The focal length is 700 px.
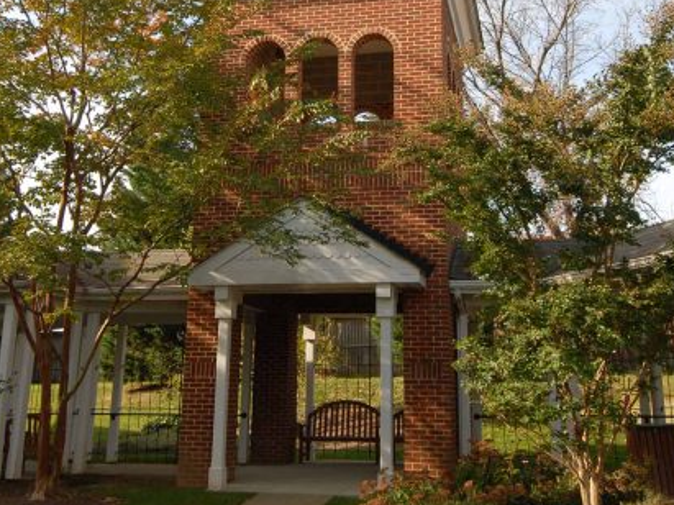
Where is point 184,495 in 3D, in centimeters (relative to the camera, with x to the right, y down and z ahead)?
(-212, 338, 981)

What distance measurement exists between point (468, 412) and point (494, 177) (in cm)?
483

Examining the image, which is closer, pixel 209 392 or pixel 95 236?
pixel 95 236

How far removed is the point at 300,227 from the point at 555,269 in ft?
12.4

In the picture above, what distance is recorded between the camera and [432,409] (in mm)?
10604

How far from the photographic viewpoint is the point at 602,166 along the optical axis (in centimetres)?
766

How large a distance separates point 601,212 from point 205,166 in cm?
489

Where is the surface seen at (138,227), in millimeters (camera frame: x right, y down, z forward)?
(-2814, -362, 9995)

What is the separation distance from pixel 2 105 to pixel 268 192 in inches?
152

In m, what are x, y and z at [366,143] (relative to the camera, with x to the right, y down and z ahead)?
(0.49, -1.80, 11.61)

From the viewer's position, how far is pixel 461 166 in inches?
339

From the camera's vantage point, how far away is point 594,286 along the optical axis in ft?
24.5

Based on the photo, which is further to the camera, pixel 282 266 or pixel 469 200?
pixel 282 266

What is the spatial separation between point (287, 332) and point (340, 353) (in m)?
11.9

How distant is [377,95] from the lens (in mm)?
14845

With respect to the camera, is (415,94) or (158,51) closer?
(158,51)

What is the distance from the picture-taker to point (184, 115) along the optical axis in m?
9.66

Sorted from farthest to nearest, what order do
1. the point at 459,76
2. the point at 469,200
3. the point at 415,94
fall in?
the point at 459,76, the point at 415,94, the point at 469,200

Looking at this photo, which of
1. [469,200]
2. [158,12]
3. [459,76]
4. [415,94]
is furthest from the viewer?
[459,76]

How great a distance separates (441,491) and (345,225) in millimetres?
3929

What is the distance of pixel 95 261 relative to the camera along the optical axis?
9.58m

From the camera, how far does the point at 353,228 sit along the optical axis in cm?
1029

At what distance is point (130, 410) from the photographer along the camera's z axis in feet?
80.5
